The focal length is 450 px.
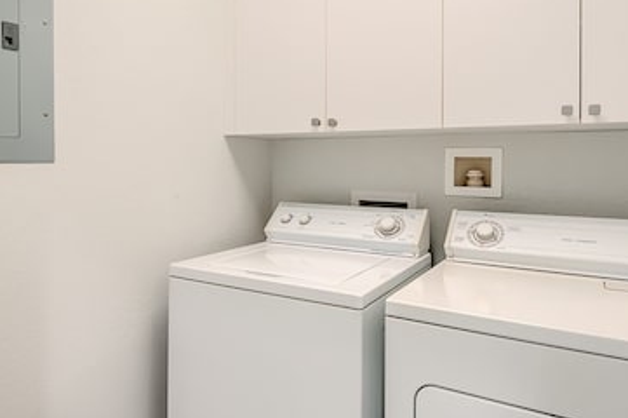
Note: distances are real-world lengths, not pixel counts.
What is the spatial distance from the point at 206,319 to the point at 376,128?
829 mm

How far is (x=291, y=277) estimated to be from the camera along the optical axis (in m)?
1.32

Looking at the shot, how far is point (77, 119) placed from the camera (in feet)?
4.31

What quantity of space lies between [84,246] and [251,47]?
3.14 ft

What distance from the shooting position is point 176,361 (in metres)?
1.48

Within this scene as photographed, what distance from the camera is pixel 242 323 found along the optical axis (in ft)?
4.34

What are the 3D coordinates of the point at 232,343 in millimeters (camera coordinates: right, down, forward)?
(-235, 383, 1347)

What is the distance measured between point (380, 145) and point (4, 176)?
1.33 metres

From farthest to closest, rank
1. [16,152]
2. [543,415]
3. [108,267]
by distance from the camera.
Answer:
[108,267] > [16,152] > [543,415]

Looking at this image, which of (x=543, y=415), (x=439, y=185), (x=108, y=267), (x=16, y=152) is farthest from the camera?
(x=439, y=185)

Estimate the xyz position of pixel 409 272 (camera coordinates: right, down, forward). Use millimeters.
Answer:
(312, 198, 1475)

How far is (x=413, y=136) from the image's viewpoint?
183 cm

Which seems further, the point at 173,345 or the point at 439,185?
the point at 439,185

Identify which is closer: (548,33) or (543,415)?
(543,415)

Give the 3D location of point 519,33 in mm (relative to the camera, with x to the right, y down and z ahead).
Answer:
(610, -521, 1276)

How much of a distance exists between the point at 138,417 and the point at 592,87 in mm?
1767

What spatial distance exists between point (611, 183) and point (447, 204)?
561 mm

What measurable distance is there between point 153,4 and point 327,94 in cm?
68

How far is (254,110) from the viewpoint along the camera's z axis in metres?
1.77

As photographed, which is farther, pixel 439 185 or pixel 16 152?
pixel 439 185

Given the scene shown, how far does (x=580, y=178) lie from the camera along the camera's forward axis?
5.17ft

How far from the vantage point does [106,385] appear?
4.91 ft

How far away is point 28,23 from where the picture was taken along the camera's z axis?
3.81 feet
